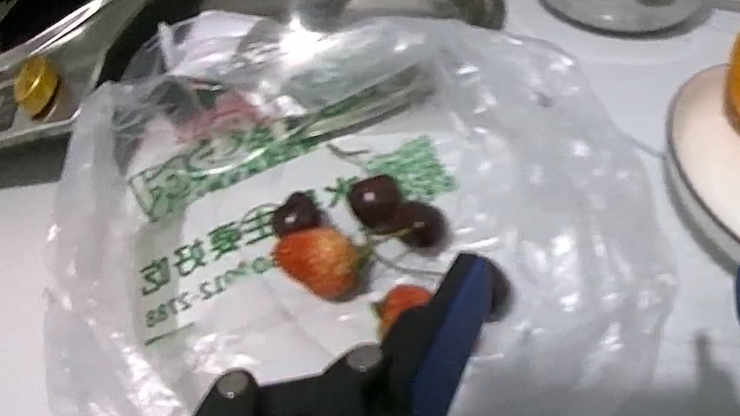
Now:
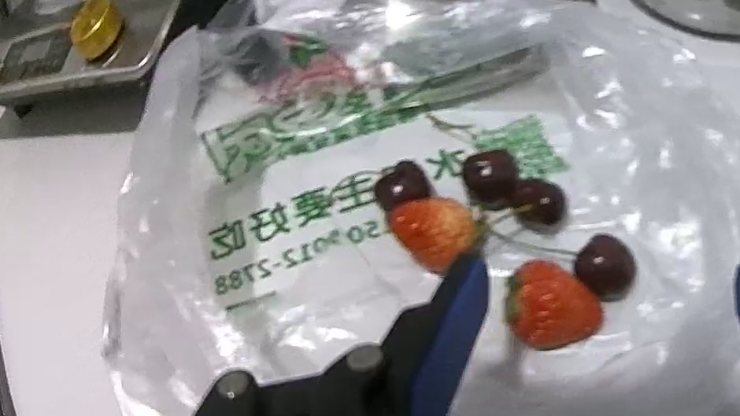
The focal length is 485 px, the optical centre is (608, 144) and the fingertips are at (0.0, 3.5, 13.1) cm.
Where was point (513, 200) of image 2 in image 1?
[393, 225]
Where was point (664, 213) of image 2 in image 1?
[539, 229]
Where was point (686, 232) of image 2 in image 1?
[560, 248]
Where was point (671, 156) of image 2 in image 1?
[544, 170]
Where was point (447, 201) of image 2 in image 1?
[329, 230]
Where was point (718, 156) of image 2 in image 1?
[584, 168]
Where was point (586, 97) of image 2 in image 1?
[466, 115]
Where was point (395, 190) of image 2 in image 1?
[288, 221]
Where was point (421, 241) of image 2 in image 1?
[303, 270]
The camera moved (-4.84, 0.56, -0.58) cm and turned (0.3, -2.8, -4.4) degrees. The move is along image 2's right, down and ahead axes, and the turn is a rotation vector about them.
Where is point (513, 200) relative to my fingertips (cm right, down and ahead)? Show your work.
Match in image 1: (393, 225)
Lens distortion: too large to triangulate
Estimated depth ≈ 21.4 cm
Right of the camera = (x − centre x) × depth ÷ focal length = (513 − 608) × 21.4 ÷ 485 = -4.2 cm
Down from the camera = (y − centre y) × depth ÷ focal length = (200 − 144) × 21.4 ÷ 485 = 2.5 cm
Offset = (right, down, depth) − fingertips = (-4.2, 2.5, 21.4) − (0.0, 3.5, 13.1) = (-4.2, -1.0, 8.3) cm
Between the fingers? no
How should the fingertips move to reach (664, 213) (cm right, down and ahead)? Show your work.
Match in image 1: (539, 229)
Lens distortion: small
With the camera's turn undone = (539, 229) rotated by (-0.3, 2.8, 4.4) degrees = (557, 226)
Disparity in x = 557 − 664 = -107 px
Pixels from centre = 557 − 608 = -51 px
Depth = (focal length × move right − pixels from centre × move ahead) ÷ disparity = (485 × (-4.84) − (-51) × (-0.58)) ÷ (-107) = (-2347.4 − 29.58) ÷ (-107) = -2376.98 ÷ (-107) = 22.2 cm
Right of the camera = (x − centre x) × depth ÷ focal length = (664 − 608) × 22.2 ÷ 485 = 2.6 cm
Down from the camera = (y − centre y) × depth ÷ focal length = (213 − 144) × 22.2 ÷ 485 = 3.2 cm
Offset = (right, down, depth) − fingertips = (2.6, 3.2, 22.2) − (0.0, 3.5, 13.1) = (2.6, -0.3, 9.1) cm
Between the fingers? no
